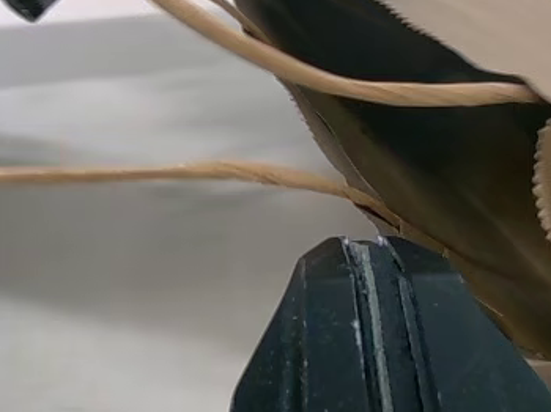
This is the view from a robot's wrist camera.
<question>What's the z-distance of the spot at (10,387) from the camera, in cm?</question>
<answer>18.0 cm</answer>
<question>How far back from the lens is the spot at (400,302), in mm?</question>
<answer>71 mm</answer>
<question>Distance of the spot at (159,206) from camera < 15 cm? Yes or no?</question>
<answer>no</answer>
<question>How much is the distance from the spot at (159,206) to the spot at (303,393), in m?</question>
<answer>0.168 m</answer>
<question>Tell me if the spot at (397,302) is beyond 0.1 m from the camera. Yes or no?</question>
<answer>no</answer>
